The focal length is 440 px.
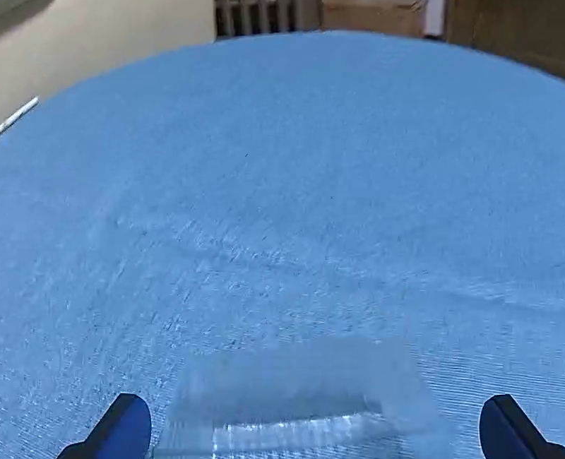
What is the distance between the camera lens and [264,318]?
0.199 meters

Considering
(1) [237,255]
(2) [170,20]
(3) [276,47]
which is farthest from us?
(2) [170,20]

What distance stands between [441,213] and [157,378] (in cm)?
18.1

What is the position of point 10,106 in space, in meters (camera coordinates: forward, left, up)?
(0.467, 0.352, 0.168)

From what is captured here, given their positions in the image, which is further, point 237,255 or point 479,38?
point 479,38

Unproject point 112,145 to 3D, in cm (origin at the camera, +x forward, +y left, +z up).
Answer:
(35.3, 14.7, 7.6)

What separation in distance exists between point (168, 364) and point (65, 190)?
0.194m

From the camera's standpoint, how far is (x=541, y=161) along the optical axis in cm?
28.8

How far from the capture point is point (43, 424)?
0.528 feet

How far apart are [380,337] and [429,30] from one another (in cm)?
245.4

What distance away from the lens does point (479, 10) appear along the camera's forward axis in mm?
2017

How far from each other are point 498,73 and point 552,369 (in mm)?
394

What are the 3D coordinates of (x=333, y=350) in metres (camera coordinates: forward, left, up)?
(0.181, -0.022, -0.052)

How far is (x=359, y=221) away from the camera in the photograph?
0.809ft

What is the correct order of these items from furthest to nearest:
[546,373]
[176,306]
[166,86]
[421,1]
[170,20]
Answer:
[421,1], [170,20], [166,86], [176,306], [546,373]

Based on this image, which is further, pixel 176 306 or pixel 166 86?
pixel 166 86

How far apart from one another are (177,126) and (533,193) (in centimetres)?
28.8

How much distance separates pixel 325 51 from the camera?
0.496m

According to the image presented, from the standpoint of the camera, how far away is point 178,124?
368 mm

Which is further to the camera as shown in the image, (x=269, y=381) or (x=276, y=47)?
(x=276, y=47)

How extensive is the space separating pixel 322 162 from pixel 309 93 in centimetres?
12.5

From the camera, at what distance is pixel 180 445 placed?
0.152 m

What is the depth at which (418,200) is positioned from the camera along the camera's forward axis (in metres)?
0.257
